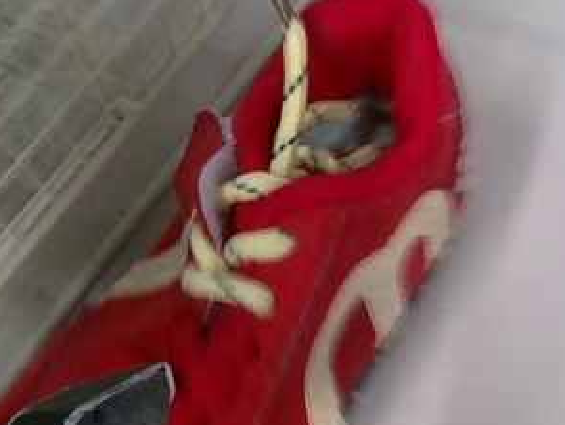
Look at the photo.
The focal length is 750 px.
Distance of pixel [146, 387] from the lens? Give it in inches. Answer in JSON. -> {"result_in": 3.6}
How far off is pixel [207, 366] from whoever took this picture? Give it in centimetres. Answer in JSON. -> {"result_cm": 16.1}
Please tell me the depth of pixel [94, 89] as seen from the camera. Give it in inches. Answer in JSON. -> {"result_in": 8.8}
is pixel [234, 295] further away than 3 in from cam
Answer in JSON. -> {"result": true}
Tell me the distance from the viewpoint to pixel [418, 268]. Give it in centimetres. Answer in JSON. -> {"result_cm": 17.7}
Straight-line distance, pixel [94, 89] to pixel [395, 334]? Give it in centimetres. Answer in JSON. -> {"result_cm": 10.9}
